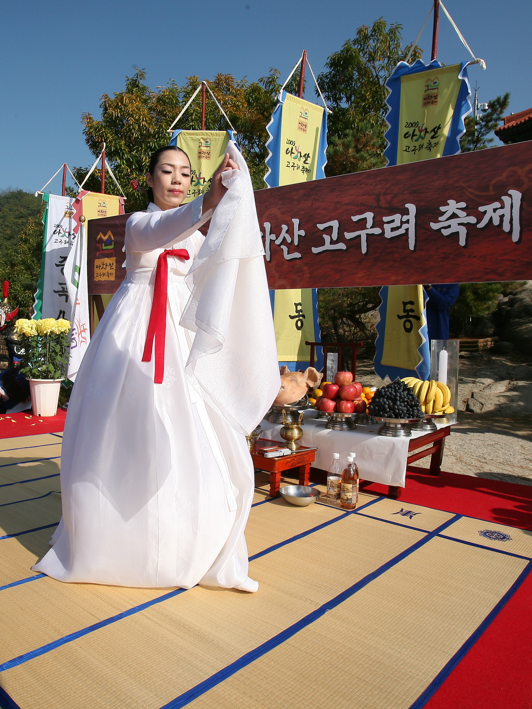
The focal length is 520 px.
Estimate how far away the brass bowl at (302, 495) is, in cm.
335.4
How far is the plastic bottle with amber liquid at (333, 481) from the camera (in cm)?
342.8
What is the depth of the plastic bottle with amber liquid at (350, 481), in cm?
331.6
